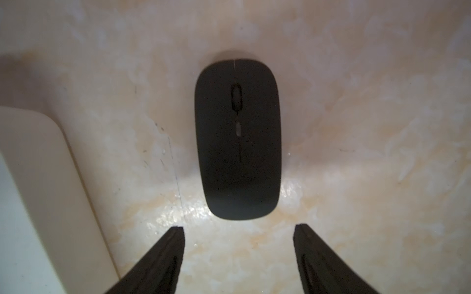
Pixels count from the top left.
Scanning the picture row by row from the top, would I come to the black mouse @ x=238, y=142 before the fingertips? yes
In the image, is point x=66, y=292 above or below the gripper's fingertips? below
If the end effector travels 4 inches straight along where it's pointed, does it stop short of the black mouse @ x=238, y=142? no
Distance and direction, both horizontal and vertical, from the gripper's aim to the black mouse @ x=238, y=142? 0.0 inches to the right, 1.6 inches up
